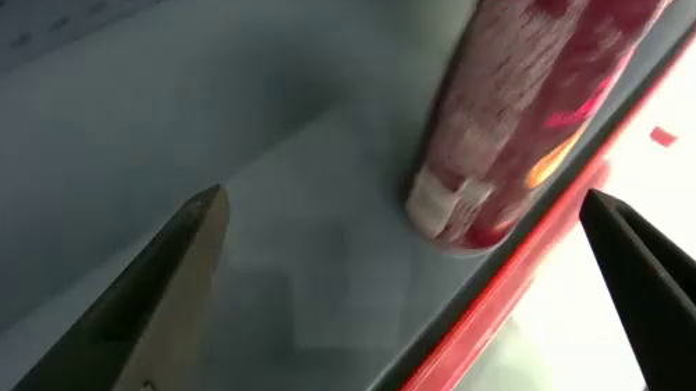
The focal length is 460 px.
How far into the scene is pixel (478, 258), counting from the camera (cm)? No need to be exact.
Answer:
24 centimeters
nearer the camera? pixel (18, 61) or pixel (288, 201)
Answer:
pixel (288, 201)
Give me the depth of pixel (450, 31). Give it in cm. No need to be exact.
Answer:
35 centimeters
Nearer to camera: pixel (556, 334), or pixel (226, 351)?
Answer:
pixel (226, 351)
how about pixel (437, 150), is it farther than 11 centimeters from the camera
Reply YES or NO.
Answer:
YES
